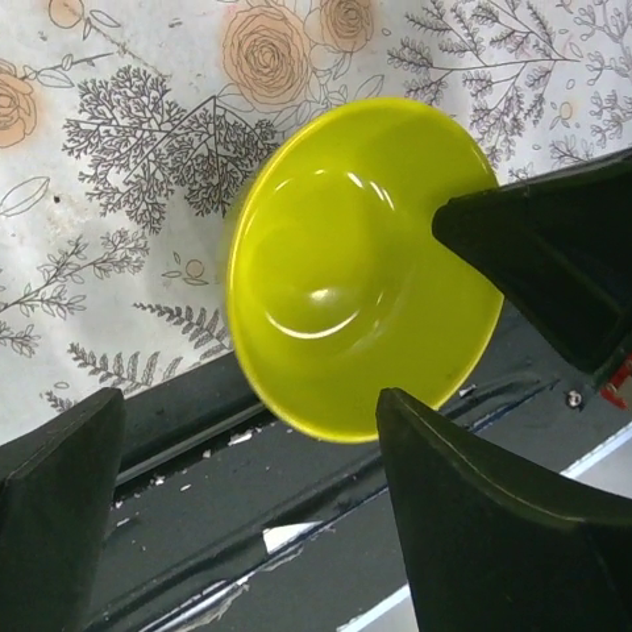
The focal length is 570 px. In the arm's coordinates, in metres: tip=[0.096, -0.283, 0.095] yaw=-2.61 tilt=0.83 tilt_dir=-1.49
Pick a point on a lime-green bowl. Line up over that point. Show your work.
Lime-green bowl: at (365, 312)
Where the gripper would land: (164, 339)
Gap right in the image ≈ 0.079 m
Gap up in the image ≈ 0.009 m
Image right, in the arm's axes = (cos(yaw), sin(yaw)) = (cos(-2.61), sin(-2.61)) = (-0.862, -0.507)
Image up, in the arm's axes = (-sin(yaw), cos(yaw)) = (0.507, -0.862)
Move = gap right * image right + gap up * image up = 0.079 * (-0.862, -0.507) + 0.009 * (0.507, -0.862) = (-0.064, -0.048) m
Target = tip + move = (0.096, -0.283) + (-0.064, -0.048) = (0.032, -0.331) m
Distance to move = sqrt((-0.064)^2 + (-0.048)^2) = 0.080 m
Lined up already (within 0.02 m)? 0.080 >= 0.02, so no
